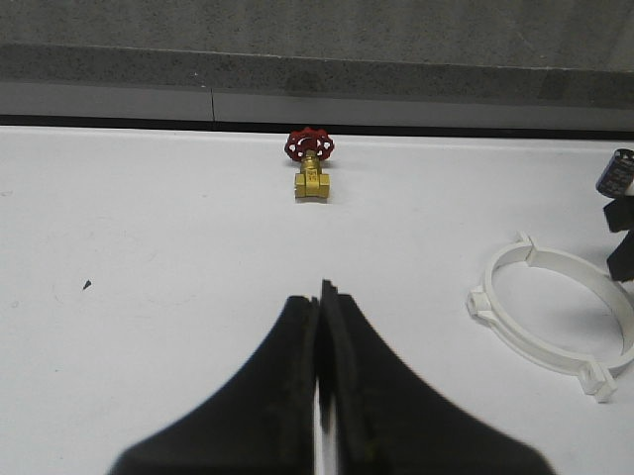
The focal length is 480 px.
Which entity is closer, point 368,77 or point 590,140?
point 368,77

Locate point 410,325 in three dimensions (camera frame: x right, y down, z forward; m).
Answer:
(0.074, 0.088, 0.390)

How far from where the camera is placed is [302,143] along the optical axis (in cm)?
51.3

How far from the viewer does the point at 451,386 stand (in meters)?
0.353

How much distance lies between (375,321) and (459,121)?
317 mm

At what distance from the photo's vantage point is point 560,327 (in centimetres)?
40.1

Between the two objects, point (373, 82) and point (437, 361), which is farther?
point (373, 82)

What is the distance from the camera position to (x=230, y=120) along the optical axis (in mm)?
576

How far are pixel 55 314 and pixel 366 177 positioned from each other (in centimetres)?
31.9

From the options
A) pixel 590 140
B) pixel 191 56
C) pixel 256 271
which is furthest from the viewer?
pixel 590 140

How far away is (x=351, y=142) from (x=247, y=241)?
0.204 metres

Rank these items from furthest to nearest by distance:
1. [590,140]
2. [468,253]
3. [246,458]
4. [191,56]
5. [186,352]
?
[590,140], [191,56], [468,253], [186,352], [246,458]

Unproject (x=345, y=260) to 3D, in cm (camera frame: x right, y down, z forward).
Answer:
(2.5, 4.1, 43.7)

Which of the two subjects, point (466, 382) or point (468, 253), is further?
point (468, 253)

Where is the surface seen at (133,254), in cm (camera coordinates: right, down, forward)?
(-16.0, 3.4, 42.2)

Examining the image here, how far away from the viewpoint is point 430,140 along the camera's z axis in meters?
0.597

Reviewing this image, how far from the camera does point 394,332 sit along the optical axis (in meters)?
0.384

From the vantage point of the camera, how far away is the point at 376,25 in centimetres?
60.6

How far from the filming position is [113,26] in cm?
53.7

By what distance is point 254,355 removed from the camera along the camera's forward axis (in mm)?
91

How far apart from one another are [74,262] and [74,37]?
0.250 m

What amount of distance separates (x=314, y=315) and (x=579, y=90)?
1.877 ft

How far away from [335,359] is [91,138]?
1.741 feet
